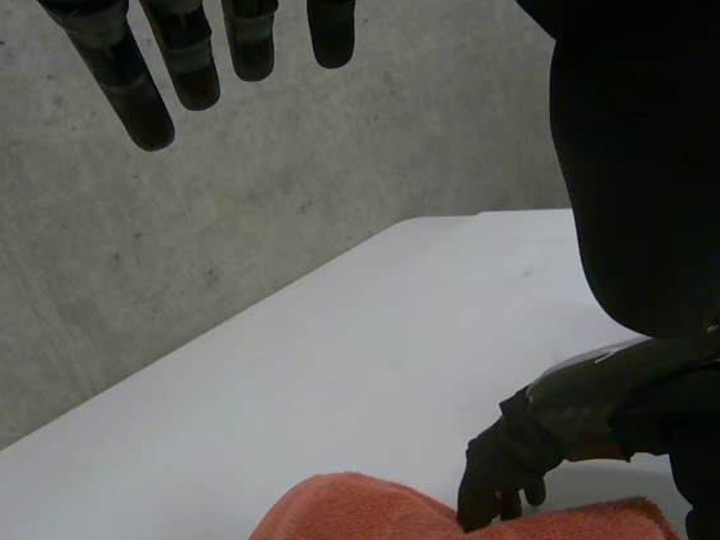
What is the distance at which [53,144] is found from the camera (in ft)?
1.942

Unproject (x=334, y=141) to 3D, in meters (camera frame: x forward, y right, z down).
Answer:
(0.901, -0.046, -0.231)

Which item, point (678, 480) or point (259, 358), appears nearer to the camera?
point (678, 480)

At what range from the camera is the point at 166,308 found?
0.703m

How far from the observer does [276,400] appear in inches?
19.60

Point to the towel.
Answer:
(451, 529)

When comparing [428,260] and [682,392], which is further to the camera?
[428,260]

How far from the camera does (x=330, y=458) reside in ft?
1.287

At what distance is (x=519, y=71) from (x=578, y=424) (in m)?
1.292

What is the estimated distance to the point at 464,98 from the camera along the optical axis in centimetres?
116.5

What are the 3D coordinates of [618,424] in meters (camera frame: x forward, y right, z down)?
(0.215, 0.109, 0.065)

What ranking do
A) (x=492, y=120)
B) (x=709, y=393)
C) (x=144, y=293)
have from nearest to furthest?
(x=709, y=393), (x=144, y=293), (x=492, y=120)

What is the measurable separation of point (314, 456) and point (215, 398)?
179 mm

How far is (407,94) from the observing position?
1.029 m

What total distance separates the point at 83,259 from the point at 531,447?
1.905 feet

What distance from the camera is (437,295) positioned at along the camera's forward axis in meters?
0.625

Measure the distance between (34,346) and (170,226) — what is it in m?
0.224

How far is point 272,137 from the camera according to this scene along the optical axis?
809 millimetres
